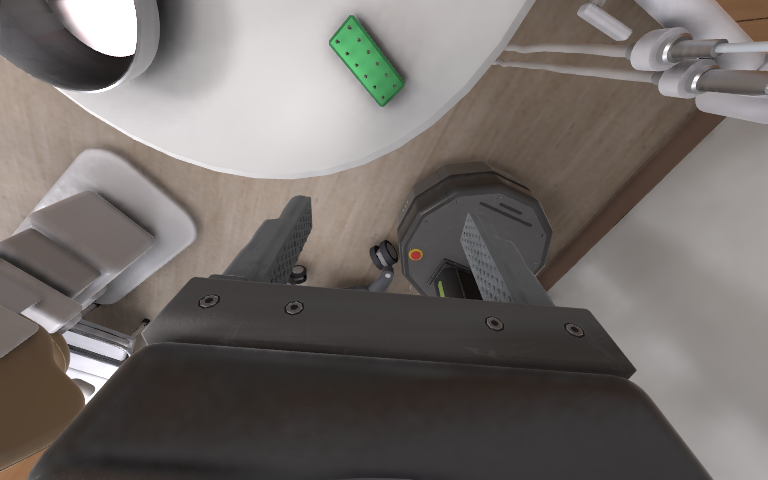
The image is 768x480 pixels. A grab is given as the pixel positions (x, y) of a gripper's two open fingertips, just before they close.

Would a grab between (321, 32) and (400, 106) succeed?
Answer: Yes

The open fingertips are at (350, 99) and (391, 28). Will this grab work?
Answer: Yes

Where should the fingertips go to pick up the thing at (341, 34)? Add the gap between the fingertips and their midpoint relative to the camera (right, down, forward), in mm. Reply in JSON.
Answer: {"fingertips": [[347, 87], [391, 38]], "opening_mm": 49, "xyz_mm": [-12, -138, 223]}

